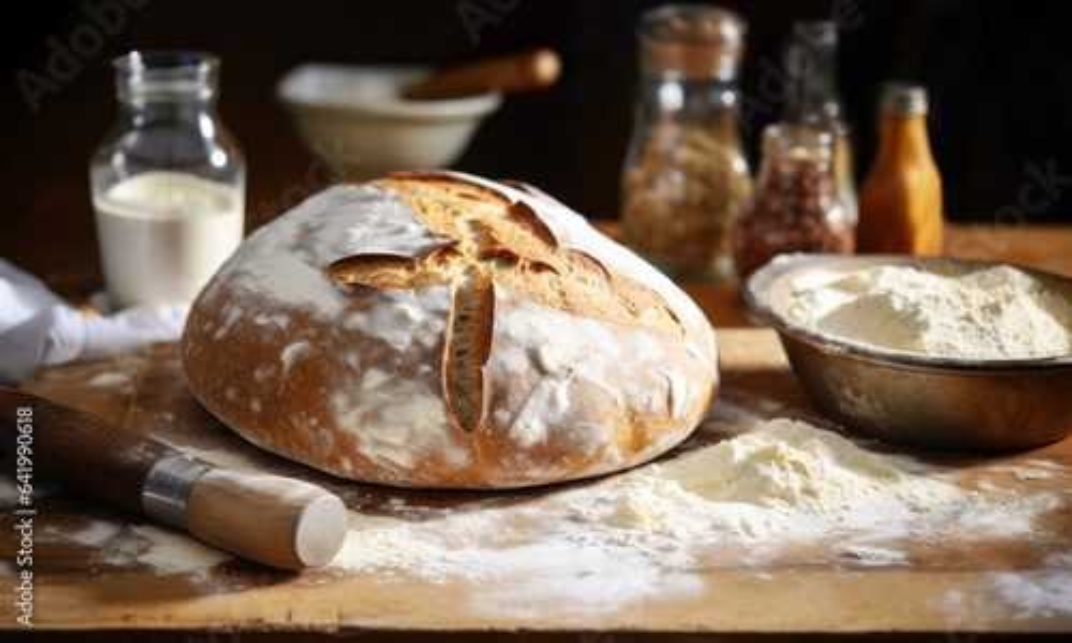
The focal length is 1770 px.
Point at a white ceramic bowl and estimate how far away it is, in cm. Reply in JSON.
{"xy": [378, 118], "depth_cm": 126.1}
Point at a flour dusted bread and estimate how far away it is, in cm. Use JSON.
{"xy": [449, 339], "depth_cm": 82.8}
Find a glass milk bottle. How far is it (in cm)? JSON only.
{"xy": [166, 181], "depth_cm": 104.9}
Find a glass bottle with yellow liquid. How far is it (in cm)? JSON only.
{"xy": [901, 181], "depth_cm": 107.7}
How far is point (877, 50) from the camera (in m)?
1.481
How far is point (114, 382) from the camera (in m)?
0.951
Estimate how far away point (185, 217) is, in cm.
102.6
